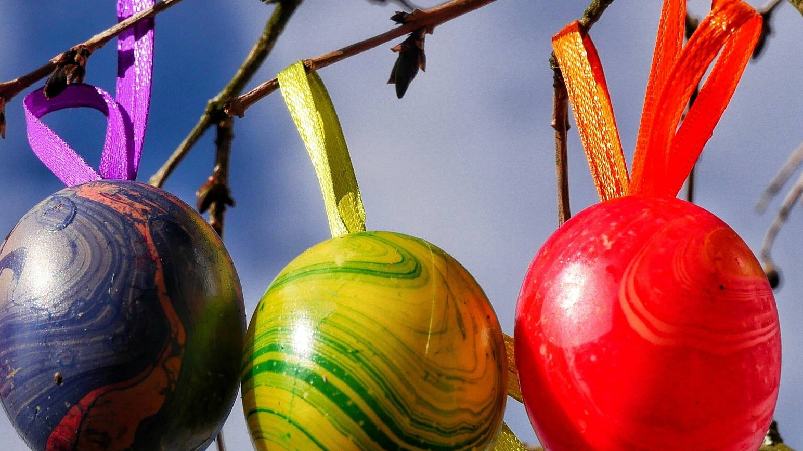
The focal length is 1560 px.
Before I go further, how long is the orange ribbon loop at (592, 110)? Give it in cm. Roughly is fine.
Answer:
About 3 centimetres.
Which has the larger depth value, the purple ribbon loop at (128, 71) or the red easter egg at (648, 354)?
Answer:
The purple ribbon loop.
Checking: how far is the marbled blue egg at (114, 333) from the orange ribbon loop at (592, 110)? Give it in cm. Roughly is fine.
Answer:
About 9 centimetres.
What is the depth value of the orange ribbon loop at (592, 110)? Give it in cm. Roughly is fine.
Answer:
About 28 centimetres.
